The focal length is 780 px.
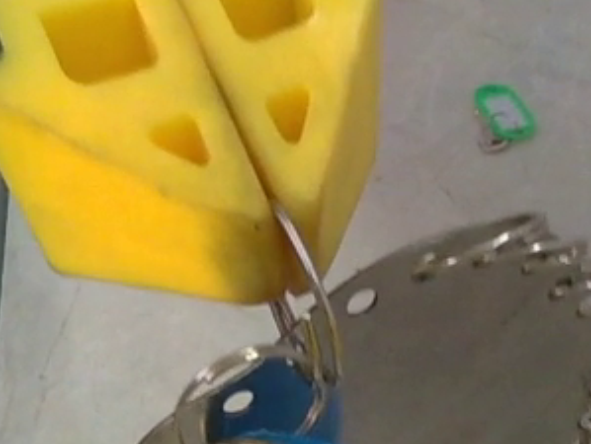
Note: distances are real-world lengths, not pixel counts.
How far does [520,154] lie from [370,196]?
78 millimetres

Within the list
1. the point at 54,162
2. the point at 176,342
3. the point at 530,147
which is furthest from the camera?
the point at 530,147

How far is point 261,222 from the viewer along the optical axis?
78mm

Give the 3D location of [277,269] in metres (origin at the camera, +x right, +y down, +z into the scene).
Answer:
(-0.002, 0.005, 0.082)

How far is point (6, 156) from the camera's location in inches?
3.39

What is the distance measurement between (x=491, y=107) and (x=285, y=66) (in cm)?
34.6

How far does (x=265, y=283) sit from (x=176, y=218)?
0.012m

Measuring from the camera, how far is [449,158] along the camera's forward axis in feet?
1.297

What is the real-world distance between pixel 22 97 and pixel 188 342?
0.907 ft

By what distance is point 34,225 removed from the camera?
9.6 centimetres

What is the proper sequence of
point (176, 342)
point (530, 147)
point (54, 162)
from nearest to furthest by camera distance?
point (54, 162)
point (176, 342)
point (530, 147)

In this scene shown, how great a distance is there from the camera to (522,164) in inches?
15.02

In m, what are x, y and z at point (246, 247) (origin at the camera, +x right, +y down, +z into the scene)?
(-0.005, 0.003, 0.080)

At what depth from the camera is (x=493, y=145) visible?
0.396 m

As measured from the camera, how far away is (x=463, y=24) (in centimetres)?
47.3

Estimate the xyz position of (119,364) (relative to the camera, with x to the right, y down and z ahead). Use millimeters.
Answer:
(-78, 64, 346)

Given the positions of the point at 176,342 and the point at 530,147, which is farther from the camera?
the point at 530,147

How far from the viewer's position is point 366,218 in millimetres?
378

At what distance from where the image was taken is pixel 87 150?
7.9cm

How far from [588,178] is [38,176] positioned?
0.327 m

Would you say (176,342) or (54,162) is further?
(176,342)

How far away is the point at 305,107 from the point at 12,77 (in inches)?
1.20
